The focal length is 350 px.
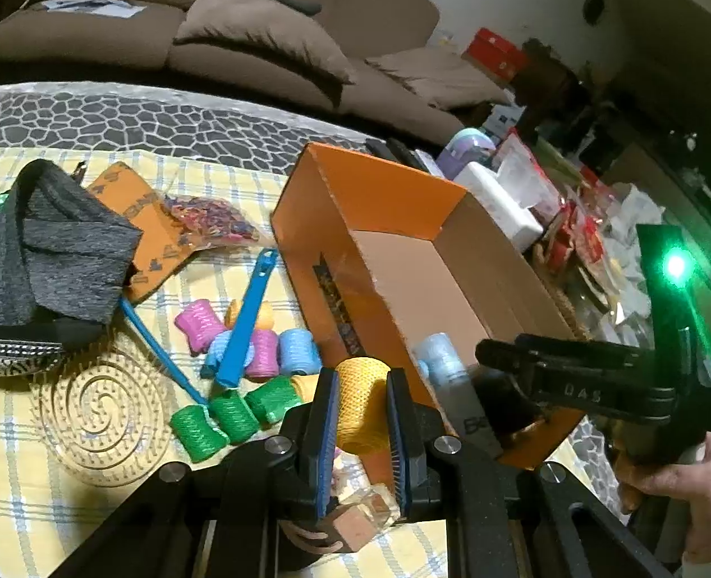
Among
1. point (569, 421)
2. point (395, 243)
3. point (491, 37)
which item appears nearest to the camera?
point (569, 421)

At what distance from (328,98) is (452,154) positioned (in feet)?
1.631

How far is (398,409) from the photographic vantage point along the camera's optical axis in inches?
3.63

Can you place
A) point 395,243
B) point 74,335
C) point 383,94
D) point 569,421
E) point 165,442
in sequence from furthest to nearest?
1. point 383,94
2. point 395,243
3. point 569,421
4. point 165,442
5. point 74,335

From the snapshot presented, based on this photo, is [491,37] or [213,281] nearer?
[213,281]

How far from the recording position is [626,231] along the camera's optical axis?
3.927 feet

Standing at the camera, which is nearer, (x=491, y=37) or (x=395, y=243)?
(x=395, y=243)

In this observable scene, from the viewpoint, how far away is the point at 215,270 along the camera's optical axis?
0.871 ft

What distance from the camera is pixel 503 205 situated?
1.737 ft

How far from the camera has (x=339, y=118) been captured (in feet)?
3.459

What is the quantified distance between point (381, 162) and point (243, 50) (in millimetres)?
730

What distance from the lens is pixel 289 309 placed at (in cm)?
28.0

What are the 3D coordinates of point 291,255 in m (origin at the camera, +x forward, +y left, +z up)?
(0.294, 0.055, 0.028)

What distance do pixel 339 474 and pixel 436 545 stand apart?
0.096 meters

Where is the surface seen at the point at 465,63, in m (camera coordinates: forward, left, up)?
(1.360, -0.525, 1.086)

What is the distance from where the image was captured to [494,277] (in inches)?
15.70

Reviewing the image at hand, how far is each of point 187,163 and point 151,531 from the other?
14.35 inches

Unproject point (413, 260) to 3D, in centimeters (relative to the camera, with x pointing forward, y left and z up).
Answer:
(41.9, -7.1, 3.4)

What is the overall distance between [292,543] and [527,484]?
154mm

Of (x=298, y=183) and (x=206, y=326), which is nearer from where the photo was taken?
(x=206, y=326)

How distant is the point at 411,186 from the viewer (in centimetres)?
37.5

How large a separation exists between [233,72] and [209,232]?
781 millimetres

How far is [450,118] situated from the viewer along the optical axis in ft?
4.321
